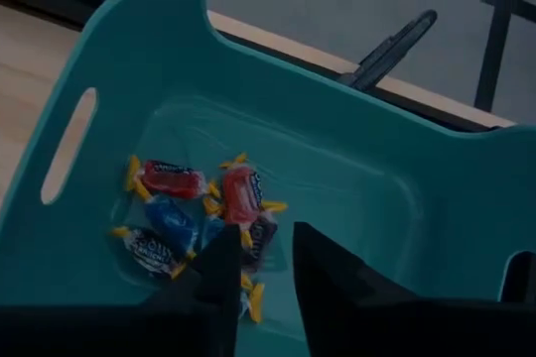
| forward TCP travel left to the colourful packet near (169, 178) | 64 mm |
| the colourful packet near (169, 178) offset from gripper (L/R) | Left: 42 mm |
